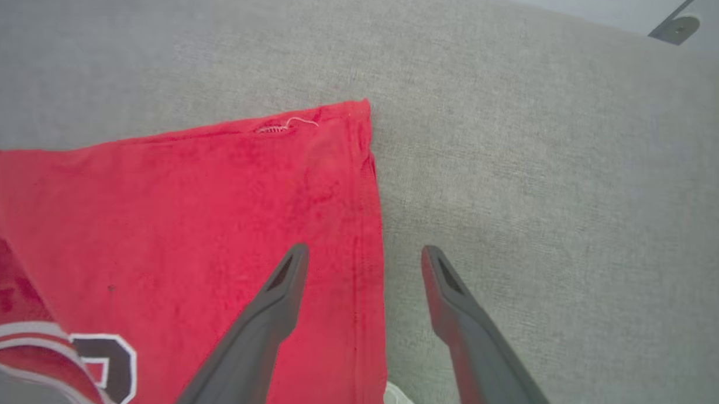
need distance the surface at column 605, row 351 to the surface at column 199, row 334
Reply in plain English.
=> Looks like 25.2 cm.
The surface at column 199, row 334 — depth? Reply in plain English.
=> 16.2 cm or so.
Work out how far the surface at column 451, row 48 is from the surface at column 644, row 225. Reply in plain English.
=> Roughly 19.7 cm.
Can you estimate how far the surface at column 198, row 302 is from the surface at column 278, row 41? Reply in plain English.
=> 20.4 cm or so.
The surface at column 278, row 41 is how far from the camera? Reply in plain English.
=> Maybe 23.4 cm.
